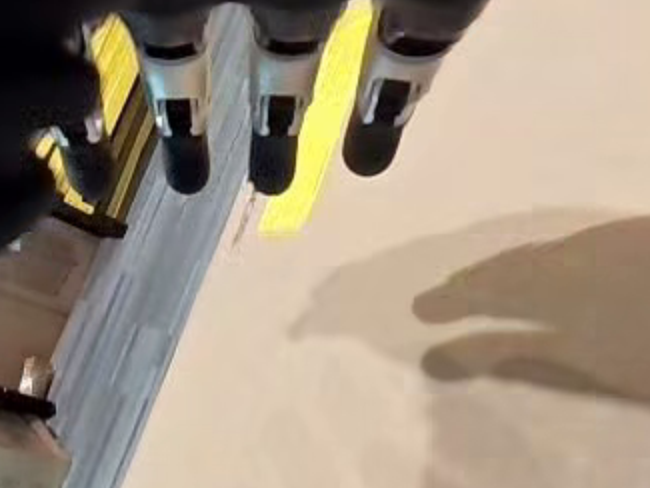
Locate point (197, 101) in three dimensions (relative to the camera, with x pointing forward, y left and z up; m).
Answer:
(0.151, 0.031, 0.035)

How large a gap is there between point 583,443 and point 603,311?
0.112 ft

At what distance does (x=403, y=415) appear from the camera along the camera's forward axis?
0.686ft

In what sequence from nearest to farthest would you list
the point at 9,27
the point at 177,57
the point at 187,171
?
1. the point at 9,27
2. the point at 177,57
3. the point at 187,171

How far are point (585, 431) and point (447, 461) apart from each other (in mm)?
38

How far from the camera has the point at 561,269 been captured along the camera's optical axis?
7.64 inches

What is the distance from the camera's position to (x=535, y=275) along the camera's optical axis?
0.200 metres

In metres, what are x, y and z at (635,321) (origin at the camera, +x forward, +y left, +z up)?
(0.172, -0.072, -0.019)

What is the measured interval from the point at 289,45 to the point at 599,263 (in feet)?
0.345

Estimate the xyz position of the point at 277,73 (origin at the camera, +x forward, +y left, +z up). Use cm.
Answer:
(14.1, 1.1, 3.7)

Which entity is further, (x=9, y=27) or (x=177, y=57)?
(x=177, y=57)

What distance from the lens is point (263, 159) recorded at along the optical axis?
16.2 centimetres

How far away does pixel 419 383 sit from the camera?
21.0cm

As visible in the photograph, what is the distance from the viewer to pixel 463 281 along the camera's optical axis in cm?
21.9

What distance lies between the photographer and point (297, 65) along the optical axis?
140 mm

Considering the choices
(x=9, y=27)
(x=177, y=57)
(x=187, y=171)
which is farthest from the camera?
(x=187, y=171)

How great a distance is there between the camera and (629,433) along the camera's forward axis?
6.29 inches

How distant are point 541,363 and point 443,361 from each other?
31 millimetres

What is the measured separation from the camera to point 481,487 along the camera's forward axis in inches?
7.01

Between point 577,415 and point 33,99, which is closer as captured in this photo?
point 33,99

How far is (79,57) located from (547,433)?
0.497ft

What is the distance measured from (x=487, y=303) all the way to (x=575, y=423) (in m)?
0.046
